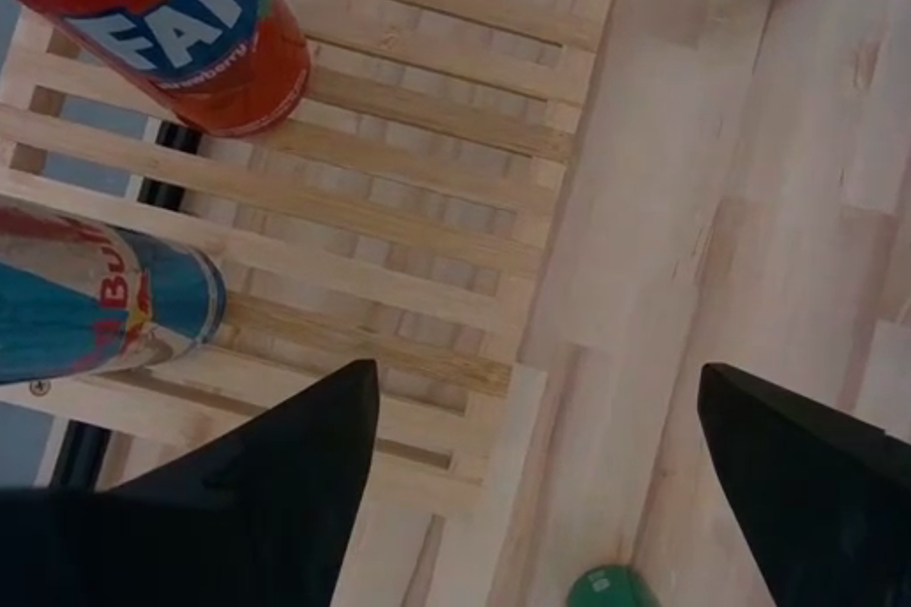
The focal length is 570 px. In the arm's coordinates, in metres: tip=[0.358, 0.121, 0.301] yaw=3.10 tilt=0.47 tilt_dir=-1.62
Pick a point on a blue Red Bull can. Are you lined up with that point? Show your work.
Blue Red Bull can: at (71, 297)
Going straight down, the gripper lands at: (516, 373)
Gap right in the picture ~ -0.125 m
Gap up in the picture ~ 0.024 m
Picture right, in the arm's axes = (cos(yaw), sin(yaw)) = (cos(3.10), sin(3.10)) = (-0.999, 0.042)
Picture up, in the arm's axes = (-sin(yaw), cos(yaw)) = (-0.042, -0.999)
Move = gap right * picture right + gap up * picture up = -0.125 * (-0.999, 0.042) + 0.024 * (-0.042, -0.999) = (0.124, -0.029) m
New position = tip + move = (0.358, 0.121) + (0.124, -0.029) = (0.482, 0.092) m
Distance to move = sqrt(0.124**2 + (-0.029)**2) = 0.127 m
Lined up (within 0.02 m)? 0.127 >= 0.02, so no
